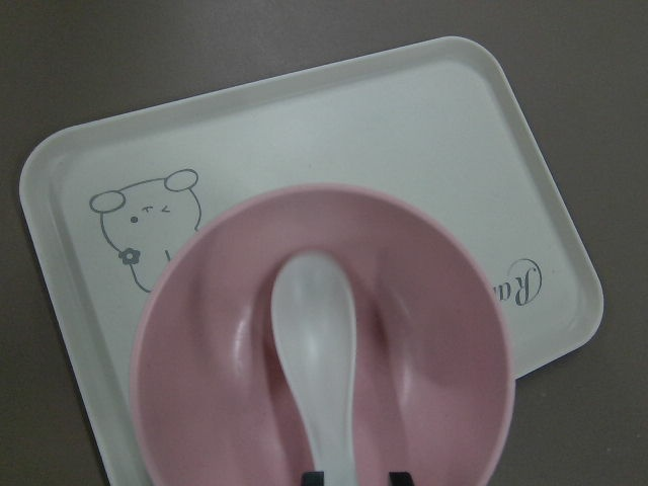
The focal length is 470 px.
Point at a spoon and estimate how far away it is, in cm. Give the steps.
Pixel: (314, 308)
Edge pixels: (313, 251), (314, 464)
Apparent span = √((314 - 313)² + (464 - 251)²) = 213 px
True span ≈ 8.9 cm
Depth = focal length · true span / apparent span = 470 · 8.9 / 213 = 19.6 cm
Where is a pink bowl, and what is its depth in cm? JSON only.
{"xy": [217, 419], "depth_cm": 19.5}
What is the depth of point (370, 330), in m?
0.23
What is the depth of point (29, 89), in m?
0.27
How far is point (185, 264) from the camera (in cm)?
16.7
